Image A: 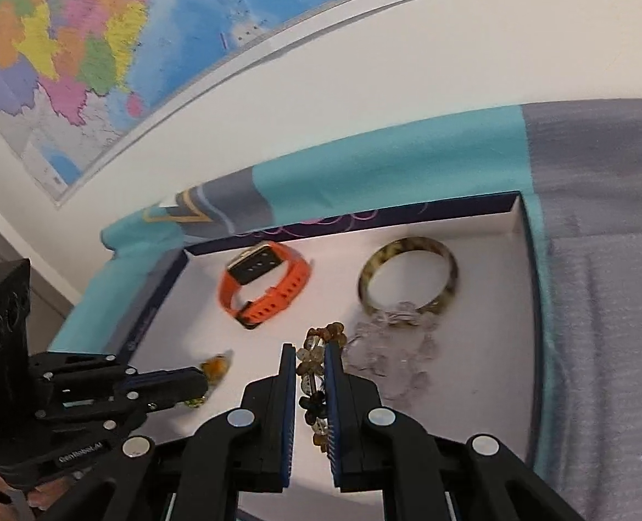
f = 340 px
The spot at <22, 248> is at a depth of 39.8 in.
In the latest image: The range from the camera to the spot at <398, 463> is 2.2 in.
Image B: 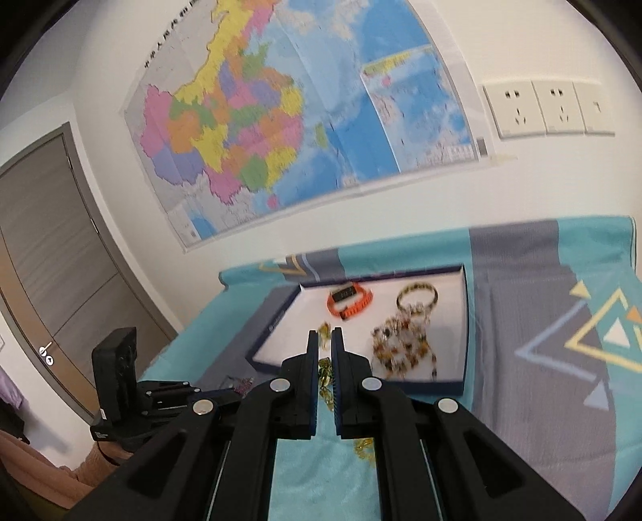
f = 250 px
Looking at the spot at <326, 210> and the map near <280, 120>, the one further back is the spot at <326, 210>.
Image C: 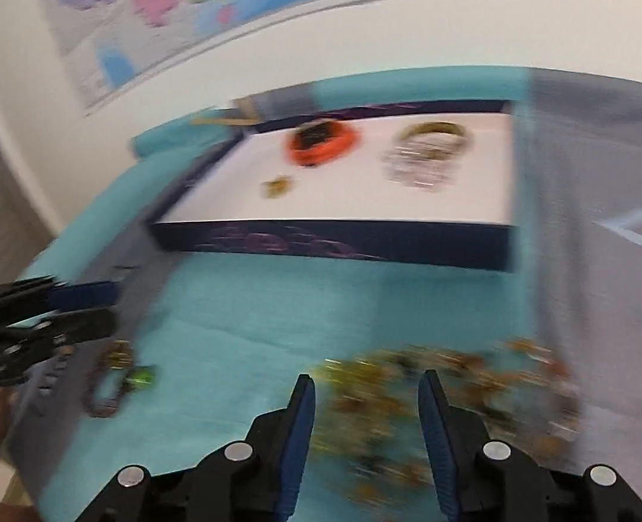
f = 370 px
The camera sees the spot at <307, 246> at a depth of 9.1 in.
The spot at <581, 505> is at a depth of 1.9 in.
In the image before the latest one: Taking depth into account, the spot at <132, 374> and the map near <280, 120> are 17.9 in apart.
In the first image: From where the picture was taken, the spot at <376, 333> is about 7.1 in away.
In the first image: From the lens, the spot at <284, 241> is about 10.1 in away.
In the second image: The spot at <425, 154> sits 12.8 in from the camera.
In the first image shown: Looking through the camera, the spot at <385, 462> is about 2.5 in away.
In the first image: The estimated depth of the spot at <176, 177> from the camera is 15.8 in.
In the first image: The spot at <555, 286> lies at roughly 5.8 in from the camera.
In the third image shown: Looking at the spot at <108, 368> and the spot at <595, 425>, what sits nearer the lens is the spot at <595, 425>.
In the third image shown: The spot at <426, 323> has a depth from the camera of 6.8 in.
